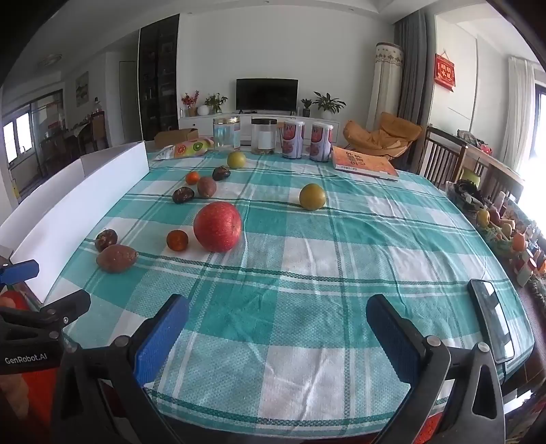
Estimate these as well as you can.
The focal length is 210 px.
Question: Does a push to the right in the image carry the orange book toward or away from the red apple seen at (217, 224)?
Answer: away from

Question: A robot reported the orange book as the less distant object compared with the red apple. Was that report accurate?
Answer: no

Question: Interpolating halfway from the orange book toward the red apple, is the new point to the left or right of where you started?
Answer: left

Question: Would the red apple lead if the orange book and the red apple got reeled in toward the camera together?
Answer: yes

